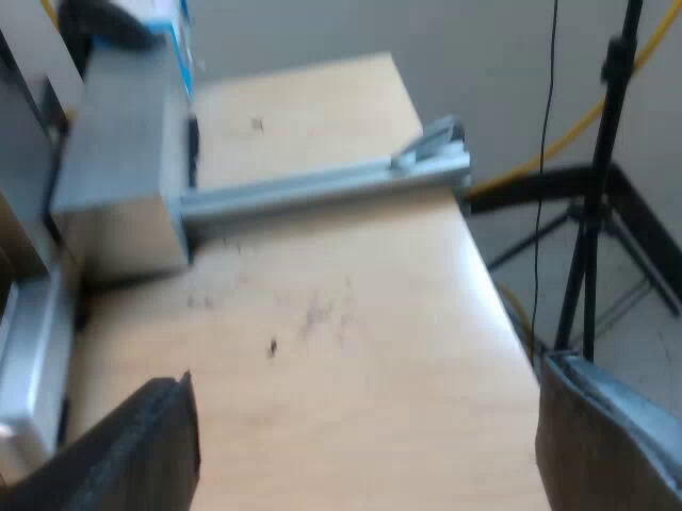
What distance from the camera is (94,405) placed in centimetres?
43.0

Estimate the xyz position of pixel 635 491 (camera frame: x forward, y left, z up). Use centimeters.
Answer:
(8.2, -3.5, -2.8)

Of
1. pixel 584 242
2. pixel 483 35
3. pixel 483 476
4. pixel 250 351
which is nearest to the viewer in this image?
pixel 483 476

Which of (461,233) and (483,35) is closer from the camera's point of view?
(461,233)

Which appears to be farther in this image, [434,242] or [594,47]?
[594,47]

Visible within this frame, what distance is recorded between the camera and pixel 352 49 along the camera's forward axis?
1.320 metres

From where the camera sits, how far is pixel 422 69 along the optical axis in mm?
1376

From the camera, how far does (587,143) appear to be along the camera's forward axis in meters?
1.602

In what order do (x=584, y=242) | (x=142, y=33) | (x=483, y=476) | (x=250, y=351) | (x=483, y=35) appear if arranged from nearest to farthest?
(x=483, y=476) < (x=250, y=351) < (x=142, y=33) < (x=584, y=242) < (x=483, y=35)

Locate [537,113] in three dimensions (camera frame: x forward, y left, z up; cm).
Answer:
(150.4, -42.9, 35.4)

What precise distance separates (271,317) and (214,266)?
7.7 cm

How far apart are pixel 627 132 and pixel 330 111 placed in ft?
3.668

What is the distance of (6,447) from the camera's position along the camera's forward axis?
0.364 metres

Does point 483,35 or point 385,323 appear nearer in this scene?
point 385,323

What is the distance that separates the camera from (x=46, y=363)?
0.402m

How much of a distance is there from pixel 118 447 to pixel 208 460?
328mm

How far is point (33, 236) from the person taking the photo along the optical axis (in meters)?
0.435

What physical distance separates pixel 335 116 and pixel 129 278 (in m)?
0.272

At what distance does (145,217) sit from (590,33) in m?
1.207

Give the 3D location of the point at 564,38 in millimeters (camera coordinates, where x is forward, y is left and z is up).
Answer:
(1379, -449, 481)

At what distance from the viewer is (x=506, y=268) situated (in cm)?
154.6

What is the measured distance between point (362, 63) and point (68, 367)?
0.463 meters

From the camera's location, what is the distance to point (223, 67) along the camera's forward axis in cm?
130.1
